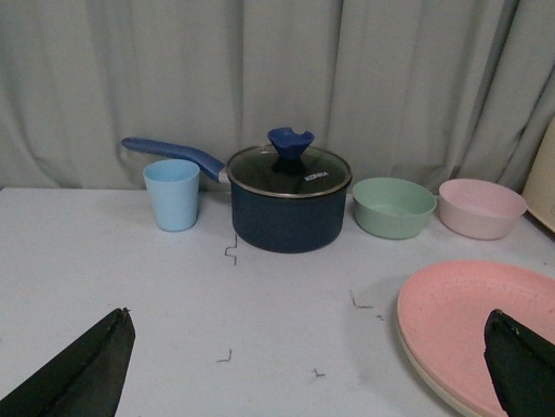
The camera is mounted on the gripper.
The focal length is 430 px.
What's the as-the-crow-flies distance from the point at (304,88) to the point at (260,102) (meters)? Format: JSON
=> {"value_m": 0.064}
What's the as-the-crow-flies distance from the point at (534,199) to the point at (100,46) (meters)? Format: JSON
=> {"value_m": 0.661}
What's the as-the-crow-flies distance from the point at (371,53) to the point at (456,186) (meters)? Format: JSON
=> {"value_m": 0.257}
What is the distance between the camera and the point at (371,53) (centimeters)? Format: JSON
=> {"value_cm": 58.0}
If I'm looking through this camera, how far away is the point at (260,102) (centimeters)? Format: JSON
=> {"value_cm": 61.0}
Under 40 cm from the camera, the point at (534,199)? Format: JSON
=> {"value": false}
